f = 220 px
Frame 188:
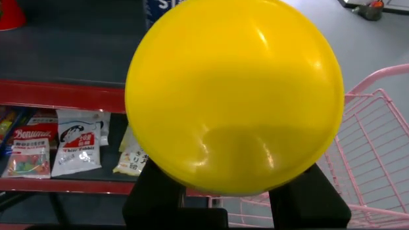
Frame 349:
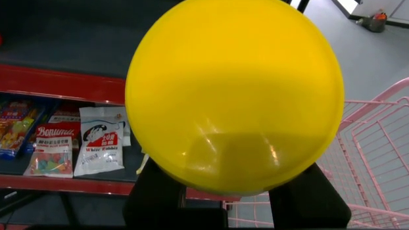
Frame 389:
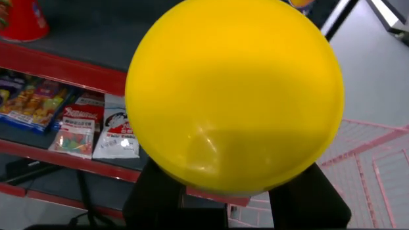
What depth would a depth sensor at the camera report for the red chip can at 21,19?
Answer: 30 cm.
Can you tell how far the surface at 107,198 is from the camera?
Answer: 98 cm.
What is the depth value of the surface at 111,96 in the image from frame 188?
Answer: 33 cm.
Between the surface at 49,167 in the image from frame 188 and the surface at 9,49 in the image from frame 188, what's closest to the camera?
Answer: The surface at 9,49 in the image from frame 188.
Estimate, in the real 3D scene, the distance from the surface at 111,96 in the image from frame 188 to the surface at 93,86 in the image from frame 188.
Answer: 3 cm.
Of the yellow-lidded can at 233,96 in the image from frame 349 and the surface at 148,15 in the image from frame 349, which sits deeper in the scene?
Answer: The surface at 148,15 in the image from frame 349.
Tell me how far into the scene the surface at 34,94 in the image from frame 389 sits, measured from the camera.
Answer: 72 cm.
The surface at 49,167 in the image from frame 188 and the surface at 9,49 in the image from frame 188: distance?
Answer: 42 cm.
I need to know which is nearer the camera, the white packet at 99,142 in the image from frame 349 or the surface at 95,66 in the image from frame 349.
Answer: The surface at 95,66 in the image from frame 349.
